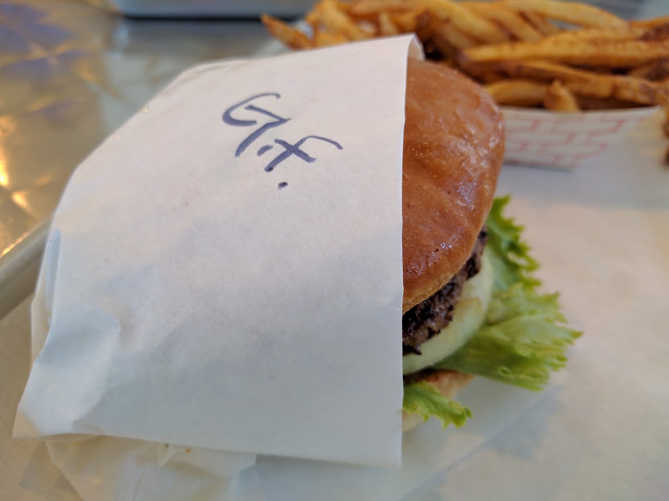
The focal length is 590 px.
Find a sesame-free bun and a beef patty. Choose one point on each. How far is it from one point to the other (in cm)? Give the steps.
Sesame-free bun: pixel (444, 173), depth ~ 16.4 cm
Beef patty: pixel (438, 304), depth ~ 18.0 cm
Difference across the image ~ 3.8 cm
Depth difference = 18.0 - 16.4 = 1.6 cm
Total distance = sqrt(difference across the image**2 + depth difference**2) = sqrt(3.8**2 + 1.6**2) = 4.1 cm
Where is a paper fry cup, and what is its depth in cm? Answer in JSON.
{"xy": [565, 134], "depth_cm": 26.8}
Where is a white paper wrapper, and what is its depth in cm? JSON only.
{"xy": [234, 267], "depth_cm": 14.3}
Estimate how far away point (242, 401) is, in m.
0.151
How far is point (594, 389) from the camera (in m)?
0.203
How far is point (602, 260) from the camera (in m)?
0.250
